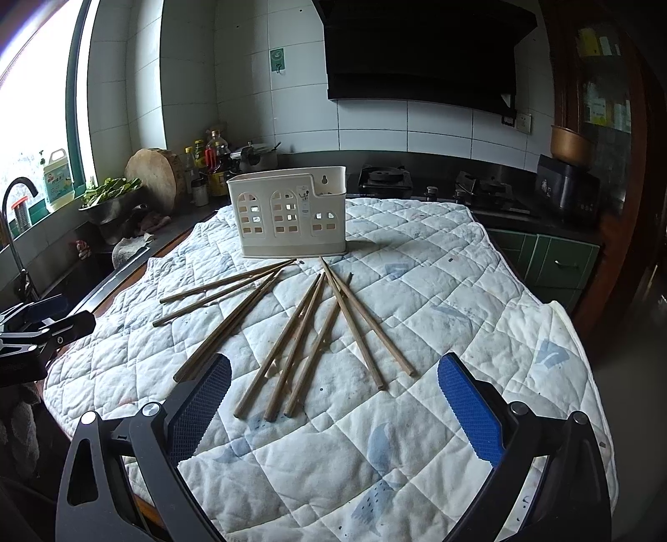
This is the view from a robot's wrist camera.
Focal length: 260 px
Looking through the camera, the surface at (486, 106) is about 802 mm away.
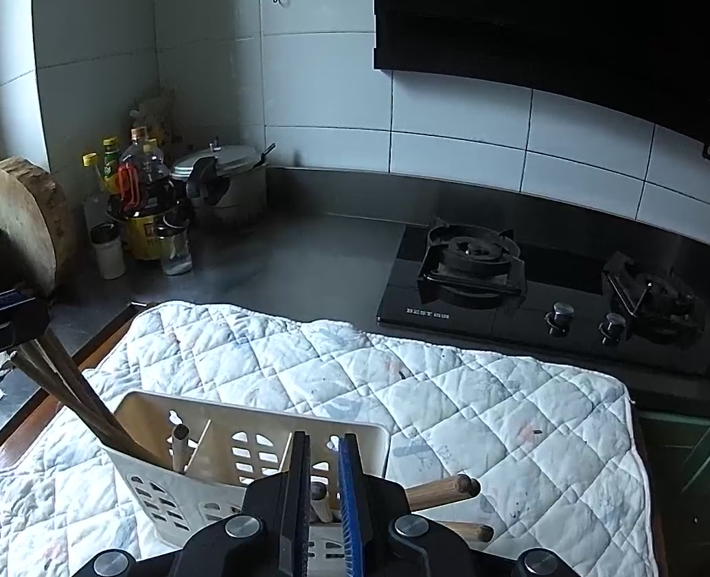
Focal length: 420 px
Looking through the camera, the surface at (533, 173) is about 944 mm away.
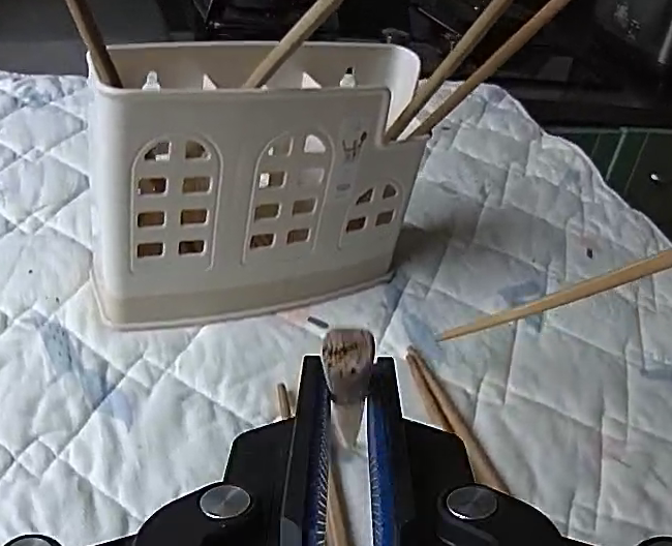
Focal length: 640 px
Looking through the camera, the surface at (74, 198) is about 433 mm away.
